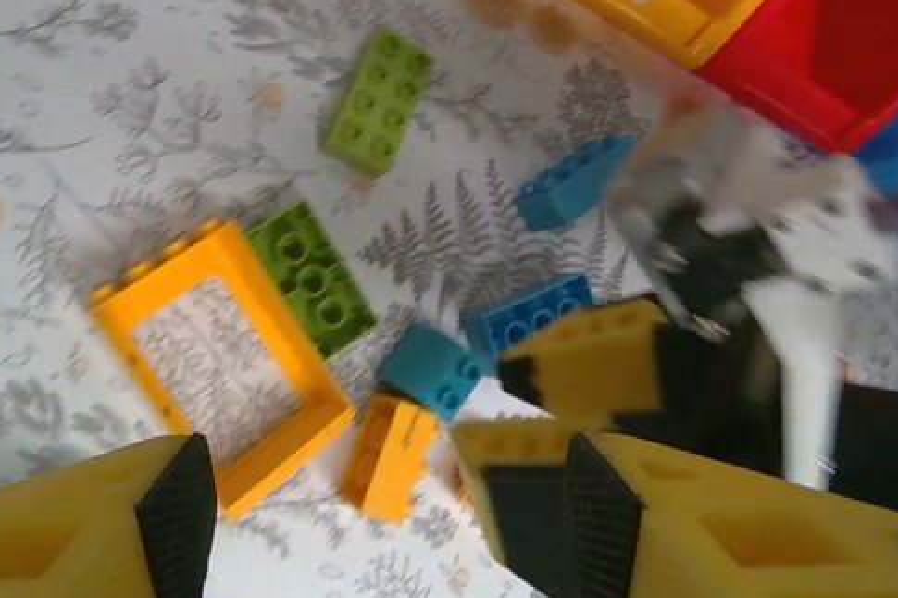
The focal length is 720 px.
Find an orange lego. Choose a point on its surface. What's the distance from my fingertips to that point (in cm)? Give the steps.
Where the fingertips would meet: pixel (390, 466), depth ≈ 9.4 cm
Orange lego: pixel (384, 469), depth ≈ 29.6 cm
Forward = object depth − fingertip depth = 29.6 − 9.4 = 20.2 cm
Right of the fingertips ≈ 0.1 cm
Down from the fingertips ≈ 7.5 cm
Total distance = √(forward² + right² + down²) = √(20.2² + 0.1² + 7.5²) = 21.5 cm
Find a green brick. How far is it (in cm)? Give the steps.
Position in the image: (393, 76)
Opposite edges: (352, 168), (407, 42)
Size in the image = √((407 − 352)² + (168 − 42)²) = 137 px
Actual size ≈ 6.6 cm
Distance from the camera = focal length × actual size / size in the image = 720 × 6.6 / 137 = 34.7 cm
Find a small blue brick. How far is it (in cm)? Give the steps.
Position in the image: (569, 187)
Opposite edges: (524, 221), (630, 149)
Size in the image = √((630 − 524)² + (221 − 149)²) = 128 px
Actual size ≈ 6.5 cm
Distance from the camera = focal length × actual size / size in the image = 720 × 6.5 / 128 = 36.6 cm
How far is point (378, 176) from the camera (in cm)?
34.2
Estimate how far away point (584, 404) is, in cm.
24.1
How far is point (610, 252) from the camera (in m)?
0.394
